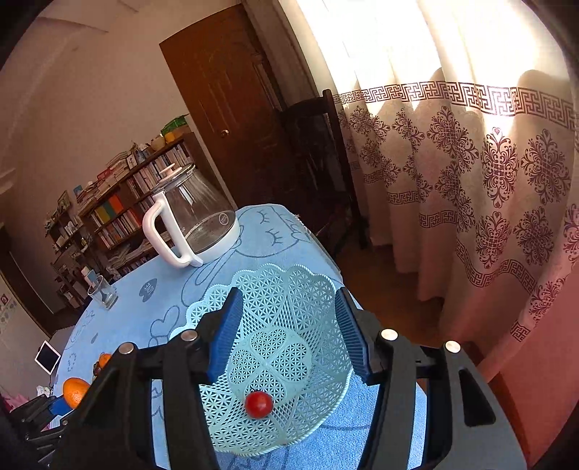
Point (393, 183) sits 0.742 meters from the camera.
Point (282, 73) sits 1.217 meters from the camera.
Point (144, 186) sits 1.729 meters from the camera.
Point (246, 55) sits 1.420 meters from the camera.
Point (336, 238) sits 1.304 meters from the camera.
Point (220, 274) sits 0.384 meters from the camera.
